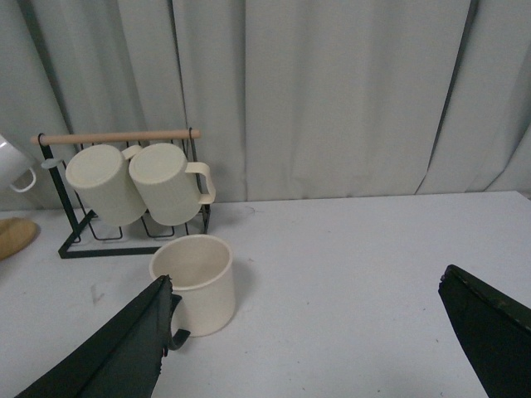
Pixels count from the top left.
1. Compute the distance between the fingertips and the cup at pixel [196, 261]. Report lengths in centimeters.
35.6 centimetres.
